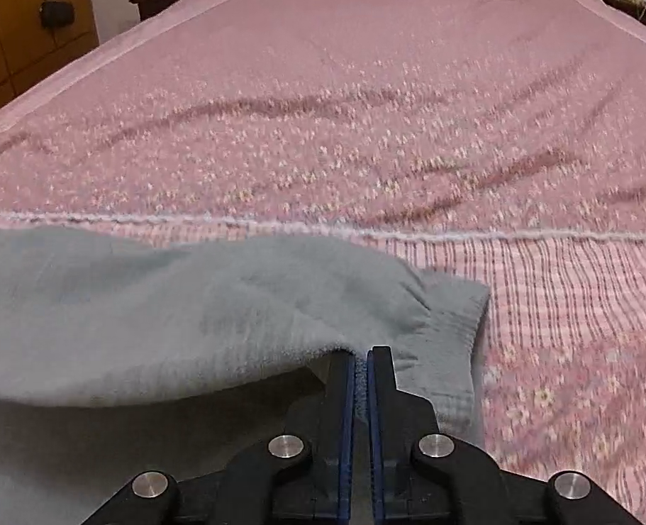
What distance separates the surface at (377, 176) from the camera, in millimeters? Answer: Roughly 333 millimeters from the viewpoint.
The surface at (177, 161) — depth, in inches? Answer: Roughly 15.1 inches from the viewpoint.
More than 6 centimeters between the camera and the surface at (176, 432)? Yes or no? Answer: Yes.
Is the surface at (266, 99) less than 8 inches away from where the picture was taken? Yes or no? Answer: No.
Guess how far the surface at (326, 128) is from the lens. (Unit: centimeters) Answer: Somewhere near 39.0 centimeters.
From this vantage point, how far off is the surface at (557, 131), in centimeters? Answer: The surface at (557, 131) sits about 36.5 centimeters away.
